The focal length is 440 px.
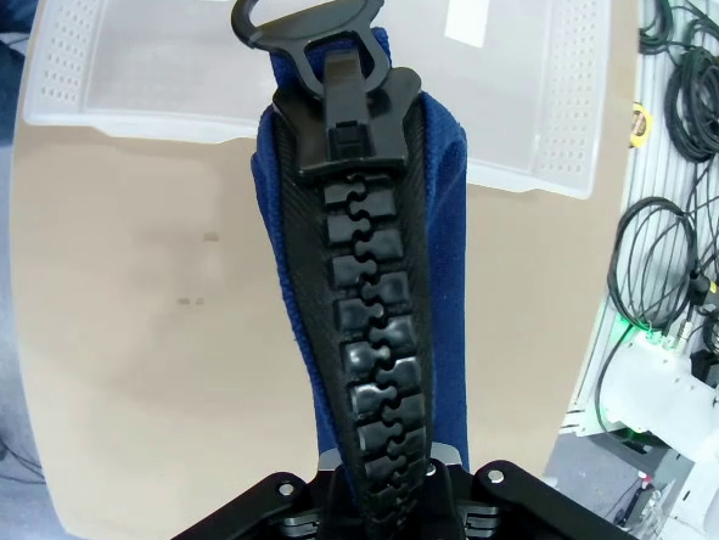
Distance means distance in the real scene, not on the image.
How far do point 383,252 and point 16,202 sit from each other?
0.368 meters

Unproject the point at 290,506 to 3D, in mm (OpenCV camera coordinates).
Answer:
(-16, 56, 93)

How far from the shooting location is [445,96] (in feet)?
1.140

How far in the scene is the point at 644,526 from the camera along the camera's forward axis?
6.721 feet

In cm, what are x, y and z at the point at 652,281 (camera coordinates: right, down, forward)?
(50.7, 1.8, 64.4)

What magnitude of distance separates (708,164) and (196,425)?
2.860ft

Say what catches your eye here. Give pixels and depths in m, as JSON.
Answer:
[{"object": "pouch", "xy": [445, 225], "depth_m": 0.127}, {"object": "baskets", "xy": [62, 55], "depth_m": 0.234}]

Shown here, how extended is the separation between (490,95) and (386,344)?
339mm

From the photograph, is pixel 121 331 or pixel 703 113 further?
pixel 703 113

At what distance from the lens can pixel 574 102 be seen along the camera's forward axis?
32.8 cm

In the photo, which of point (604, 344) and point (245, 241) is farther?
point (604, 344)

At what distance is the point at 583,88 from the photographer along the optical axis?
12.50 inches

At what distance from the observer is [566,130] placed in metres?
0.341

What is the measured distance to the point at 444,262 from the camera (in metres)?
0.132

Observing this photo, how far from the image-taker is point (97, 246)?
12.56 inches

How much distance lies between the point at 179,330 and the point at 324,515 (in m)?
0.301

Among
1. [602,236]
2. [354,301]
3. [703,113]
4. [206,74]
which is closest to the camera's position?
[354,301]

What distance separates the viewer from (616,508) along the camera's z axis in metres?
1.982
